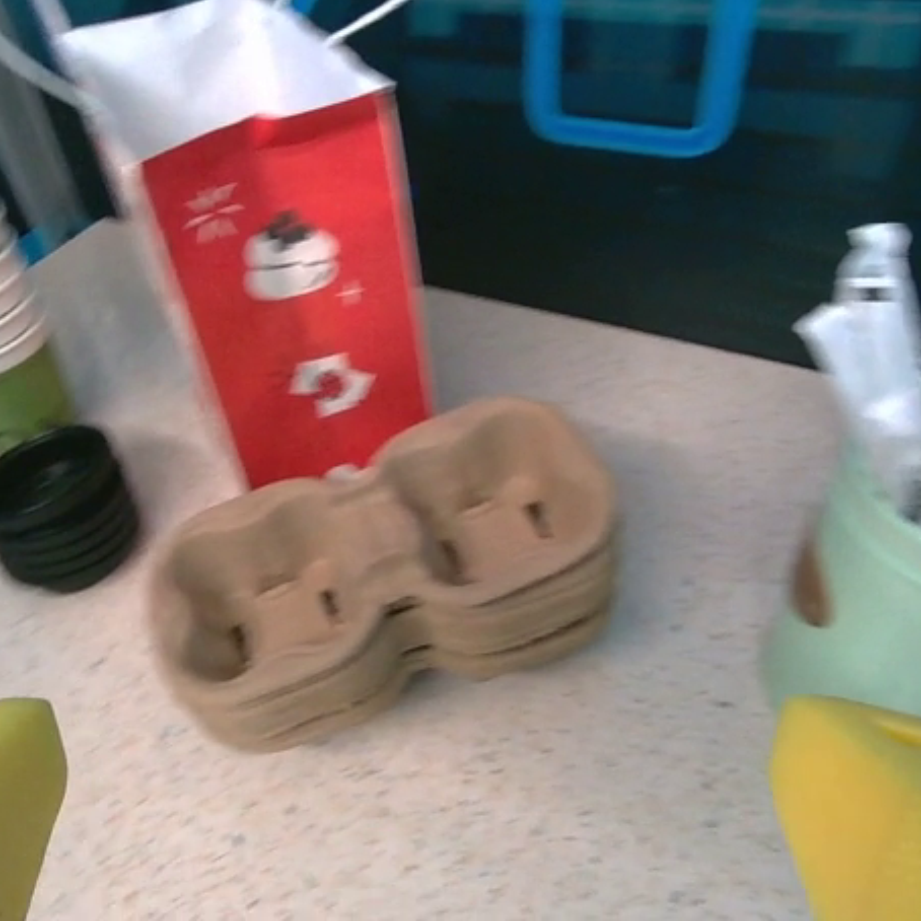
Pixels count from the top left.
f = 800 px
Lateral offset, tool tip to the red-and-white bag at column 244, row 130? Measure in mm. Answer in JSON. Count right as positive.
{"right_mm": -64}

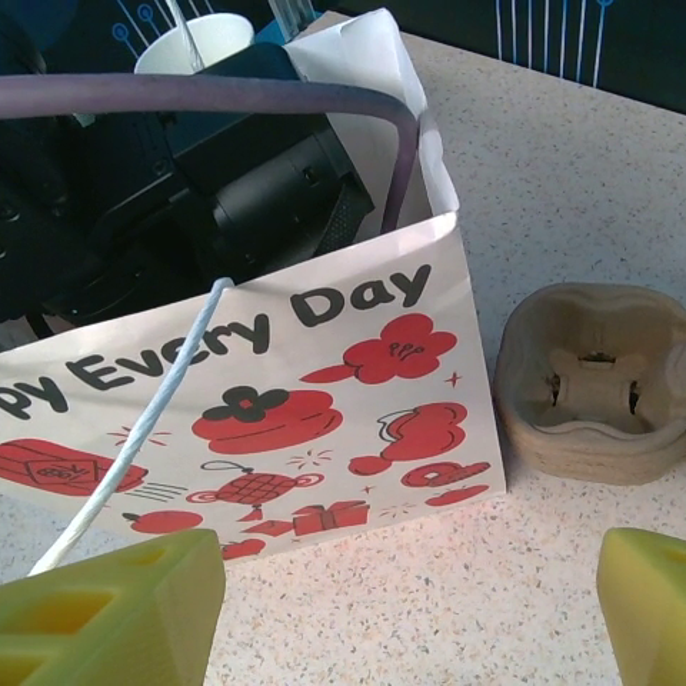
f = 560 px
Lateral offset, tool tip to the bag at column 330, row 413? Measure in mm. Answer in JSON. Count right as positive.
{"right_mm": -30}

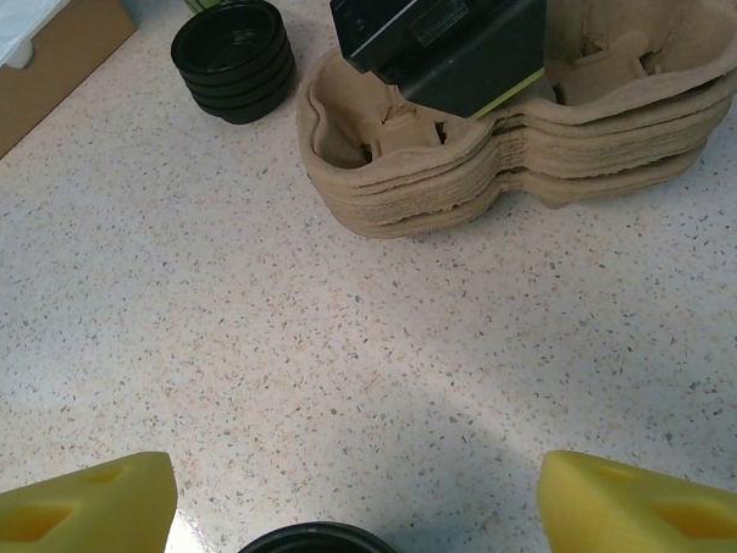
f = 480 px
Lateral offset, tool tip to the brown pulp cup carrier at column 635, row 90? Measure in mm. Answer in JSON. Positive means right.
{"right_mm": 121}

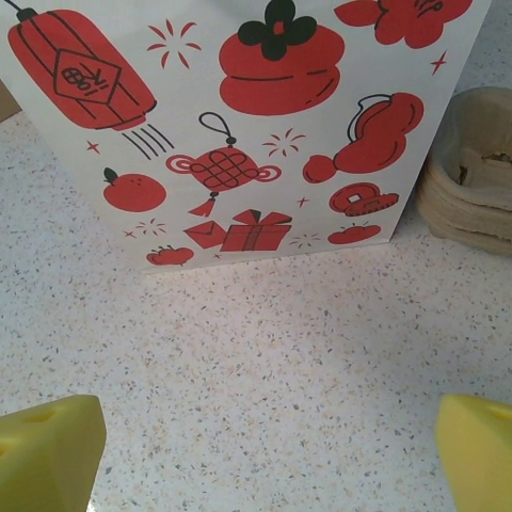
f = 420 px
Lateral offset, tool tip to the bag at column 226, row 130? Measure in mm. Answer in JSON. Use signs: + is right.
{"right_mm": -20}

